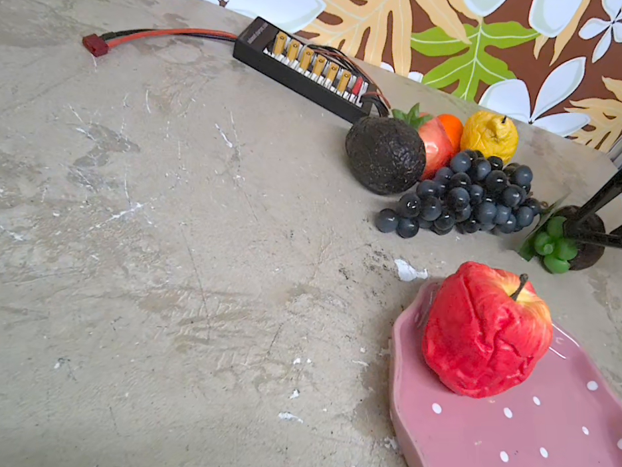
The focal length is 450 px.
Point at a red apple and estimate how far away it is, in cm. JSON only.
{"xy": [488, 334], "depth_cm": 24.4}
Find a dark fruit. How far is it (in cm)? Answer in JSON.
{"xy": [381, 143], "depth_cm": 35.5}
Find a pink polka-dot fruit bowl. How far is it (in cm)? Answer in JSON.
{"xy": [518, 459], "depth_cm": 27.6}
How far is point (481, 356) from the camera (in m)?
0.248
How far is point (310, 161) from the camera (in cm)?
37.9
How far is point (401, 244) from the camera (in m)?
0.368
